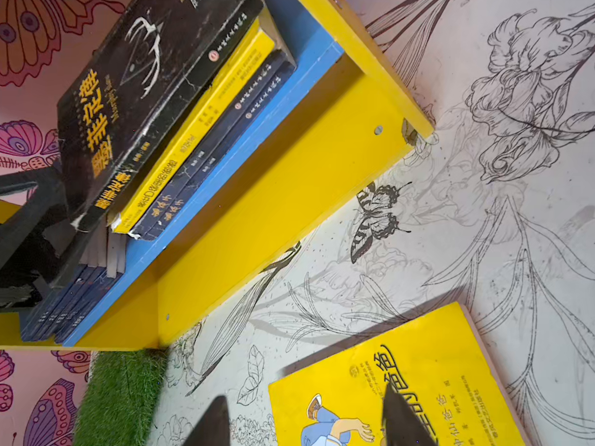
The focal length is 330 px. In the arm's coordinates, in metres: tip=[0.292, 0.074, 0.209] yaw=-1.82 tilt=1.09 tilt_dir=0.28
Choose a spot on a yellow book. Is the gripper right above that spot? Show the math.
Yellow book: pixel (256, 46)
Where the gripper would land: (495, 390)
Error right in the picture ≈ -0.047 m
Error up in the picture ≈ 0.183 m
Picture right, in the arm's axes = (cos(yaw), sin(yaw)) = (cos(-1.82), sin(-1.82)) = (-0.247, -0.969)
Picture up, in the arm's axes = (-sin(yaw), cos(yaw)) = (0.969, -0.247)
Move = error right · picture right + error up · picture up = -0.047 · (-0.247, -0.969) + 0.183 · (0.969, -0.247) = (0.189, 0.000) m
New position = tip + move = (0.292, 0.074) + (0.189, 0.000) = (0.481, 0.074) m
Distance to move = √(0.189² + 0.000²) = 0.189 m
Lined up (within 0.02 m)? 0.189 ≥ 0.02, so no
